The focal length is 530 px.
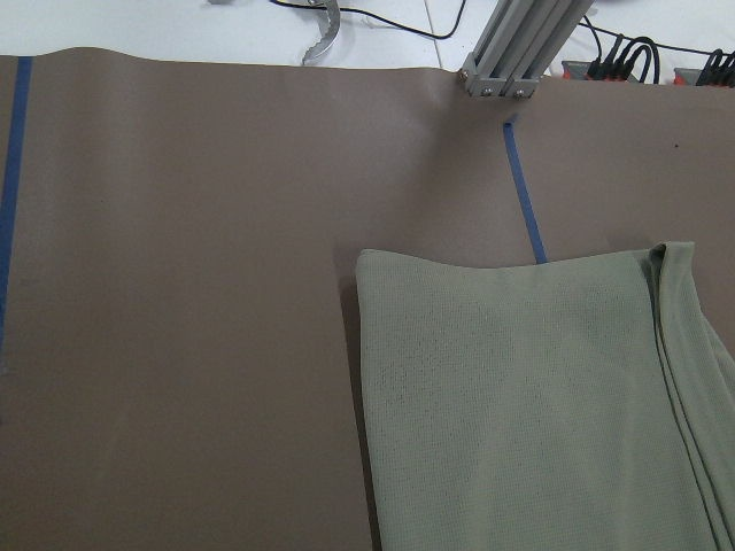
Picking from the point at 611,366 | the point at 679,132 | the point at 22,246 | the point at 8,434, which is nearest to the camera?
the point at 8,434

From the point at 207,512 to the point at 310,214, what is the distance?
219 millimetres

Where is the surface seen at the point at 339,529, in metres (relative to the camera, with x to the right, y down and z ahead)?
(-0.018, 0.156, 0.332)

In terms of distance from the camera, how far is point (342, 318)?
0.387m

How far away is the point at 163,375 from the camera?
1.133ft

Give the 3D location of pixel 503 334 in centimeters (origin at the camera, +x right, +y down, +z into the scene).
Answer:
(10.4, 4.3, 40.9)

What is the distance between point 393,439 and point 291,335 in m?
0.099

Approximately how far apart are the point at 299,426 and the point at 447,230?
0.194 m

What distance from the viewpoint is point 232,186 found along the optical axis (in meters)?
0.408

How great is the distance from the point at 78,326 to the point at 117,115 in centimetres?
17.0

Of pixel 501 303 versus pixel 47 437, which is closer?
pixel 47 437

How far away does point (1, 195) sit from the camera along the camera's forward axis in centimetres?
36.8

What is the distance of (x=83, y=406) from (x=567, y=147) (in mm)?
447

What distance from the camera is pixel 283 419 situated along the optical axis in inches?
13.80

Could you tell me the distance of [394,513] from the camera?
339mm

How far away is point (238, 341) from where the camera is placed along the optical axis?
364 millimetres

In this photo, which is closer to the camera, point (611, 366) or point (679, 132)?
point (611, 366)

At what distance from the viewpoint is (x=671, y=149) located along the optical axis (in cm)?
52.6

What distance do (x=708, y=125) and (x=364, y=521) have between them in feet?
1.701

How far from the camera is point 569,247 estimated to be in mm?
454

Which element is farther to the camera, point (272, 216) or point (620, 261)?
point (620, 261)

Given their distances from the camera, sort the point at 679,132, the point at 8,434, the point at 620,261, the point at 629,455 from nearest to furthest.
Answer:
the point at 8,434 → the point at 629,455 → the point at 620,261 → the point at 679,132

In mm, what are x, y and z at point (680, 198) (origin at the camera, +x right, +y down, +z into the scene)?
(295, -76, 504)
